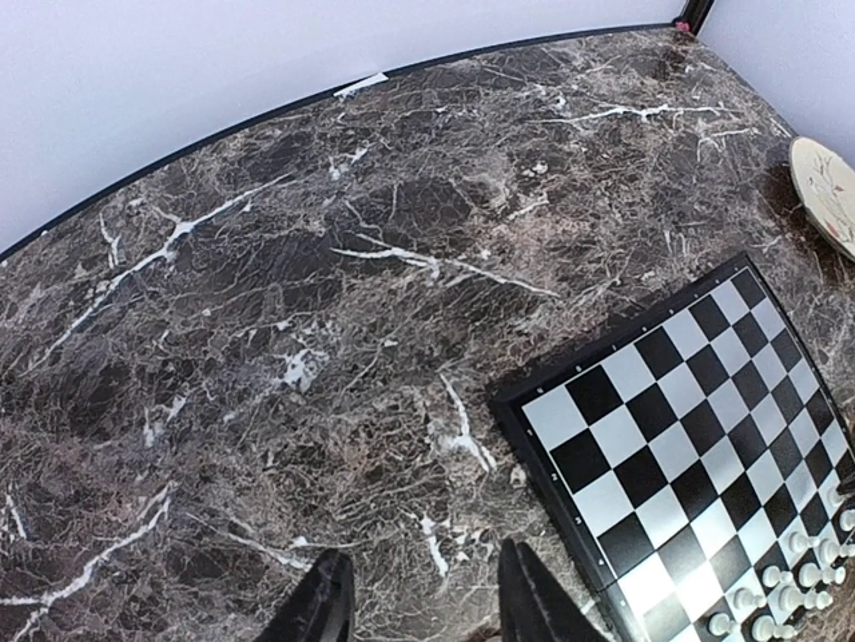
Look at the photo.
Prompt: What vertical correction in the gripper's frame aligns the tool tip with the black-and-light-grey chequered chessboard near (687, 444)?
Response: down by 9.8 centimeters

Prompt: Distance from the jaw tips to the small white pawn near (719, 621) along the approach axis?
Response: about 5.3 centimeters

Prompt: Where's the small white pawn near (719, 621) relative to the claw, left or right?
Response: right

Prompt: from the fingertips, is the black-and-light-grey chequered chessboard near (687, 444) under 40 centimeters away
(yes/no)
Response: yes

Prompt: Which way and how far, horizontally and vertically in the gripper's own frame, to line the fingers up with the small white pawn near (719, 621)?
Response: right by 19.9 centimeters; down by 18.0 centimeters

